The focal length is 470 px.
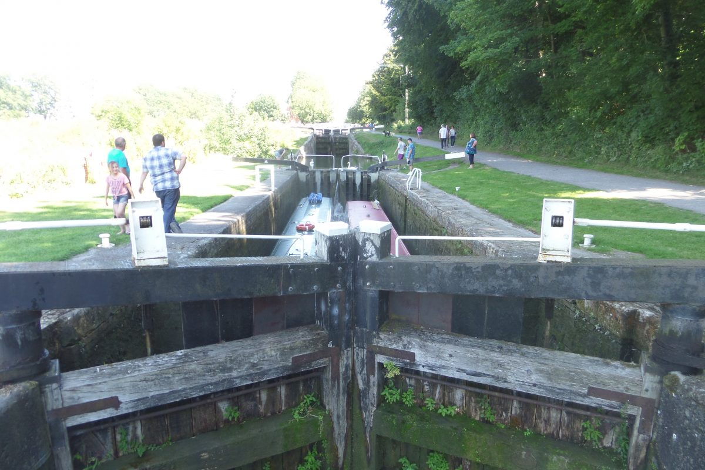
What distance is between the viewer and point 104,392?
10.8 feet

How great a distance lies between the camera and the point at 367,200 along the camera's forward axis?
19.6 metres

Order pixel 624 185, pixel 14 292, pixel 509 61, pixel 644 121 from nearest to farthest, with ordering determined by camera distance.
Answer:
pixel 14 292, pixel 624 185, pixel 644 121, pixel 509 61

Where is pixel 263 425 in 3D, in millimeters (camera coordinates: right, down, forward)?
(-739, 1578, 3898)

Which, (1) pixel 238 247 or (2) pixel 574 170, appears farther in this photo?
(2) pixel 574 170

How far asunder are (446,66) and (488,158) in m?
13.1

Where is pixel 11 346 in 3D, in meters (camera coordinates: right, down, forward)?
(-2.12, 0.70, 2.92)

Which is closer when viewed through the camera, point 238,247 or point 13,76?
point 238,247

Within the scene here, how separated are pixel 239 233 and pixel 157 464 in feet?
15.0

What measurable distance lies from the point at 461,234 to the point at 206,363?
13.6 feet

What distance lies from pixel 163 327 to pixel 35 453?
54.2 inches

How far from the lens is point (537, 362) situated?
361cm

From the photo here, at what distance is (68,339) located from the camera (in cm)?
351

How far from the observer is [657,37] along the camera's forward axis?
13.3 m

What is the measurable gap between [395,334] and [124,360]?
228 centimetres

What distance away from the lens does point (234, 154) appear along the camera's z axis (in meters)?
23.8

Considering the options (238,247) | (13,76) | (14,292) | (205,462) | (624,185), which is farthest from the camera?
(13,76)

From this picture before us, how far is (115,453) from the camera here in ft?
11.4

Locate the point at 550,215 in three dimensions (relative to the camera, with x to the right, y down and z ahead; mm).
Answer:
(1380, -137, 3277)

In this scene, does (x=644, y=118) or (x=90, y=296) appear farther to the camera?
(x=644, y=118)

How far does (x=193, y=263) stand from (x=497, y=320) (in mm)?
2524

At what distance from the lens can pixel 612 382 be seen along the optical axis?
338cm

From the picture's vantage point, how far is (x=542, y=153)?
18312mm
